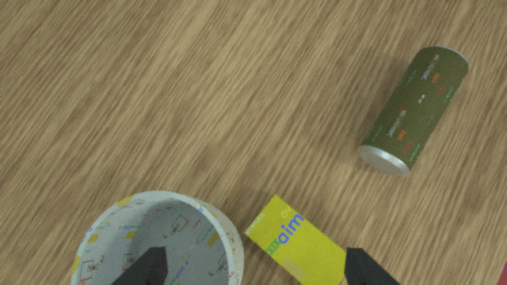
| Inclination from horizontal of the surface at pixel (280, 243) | 0° |
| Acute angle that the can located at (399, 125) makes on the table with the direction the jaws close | 56° |
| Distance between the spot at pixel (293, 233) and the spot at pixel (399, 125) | 145 mm |
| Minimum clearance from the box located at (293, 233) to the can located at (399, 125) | 87 mm |
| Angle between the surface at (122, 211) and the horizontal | 90° |
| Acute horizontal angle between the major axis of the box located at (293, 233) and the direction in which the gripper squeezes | 40° |
